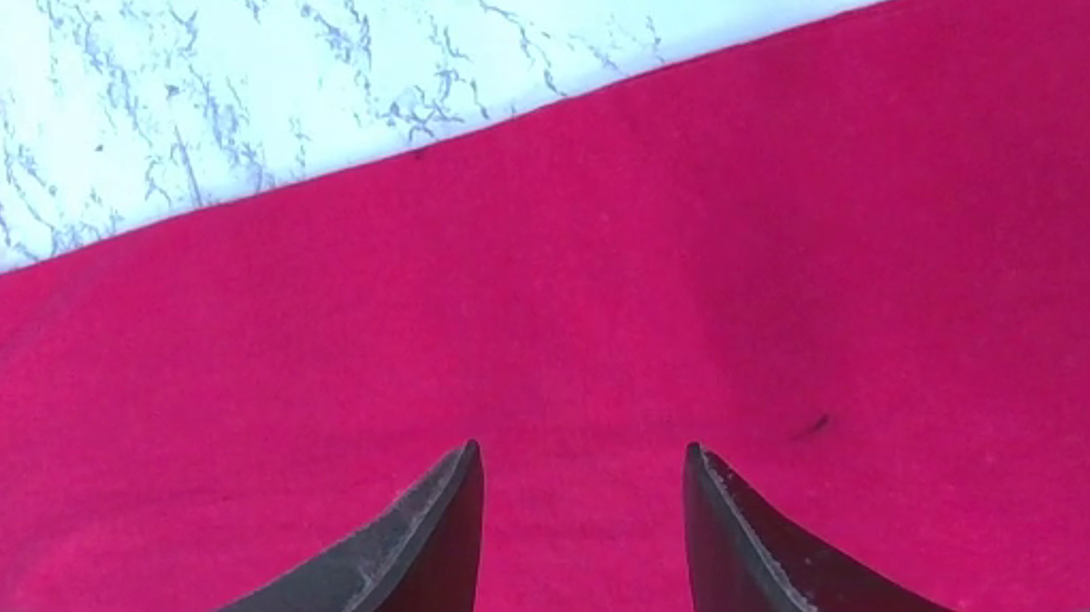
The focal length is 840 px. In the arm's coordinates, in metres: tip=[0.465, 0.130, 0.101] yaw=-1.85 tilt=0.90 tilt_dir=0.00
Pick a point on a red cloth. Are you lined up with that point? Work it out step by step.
Red cloth: at (958, 222)
Going straight down, the gripper lands at: (682, 427)
Gap right in the picture ≈ 0.069 m
Gap up in the picture ≈ 0.052 m
Picture right, in the arm's axes = (cos(yaw), sin(yaw)) = (cos(-1.85), sin(-1.85)) = (-0.276, -0.961)
Picture up, in the arm's axes = (-sin(yaw), cos(yaw)) = (0.961, -0.276)
Move = gap right × picture right + gap up × picture up = 0.069 × (-0.276, -0.961) + 0.052 × (0.961, -0.276) = (0.031, -0.081) m
New position = tip + move = (0.465, 0.130) + (0.031, -0.081) = (0.496, 0.049) m
Distance to move = √(0.031² + (-0.081)²) = 0.087 m
Lined up (within 0.02 m)? 0.087 ≥ 0.02, so no
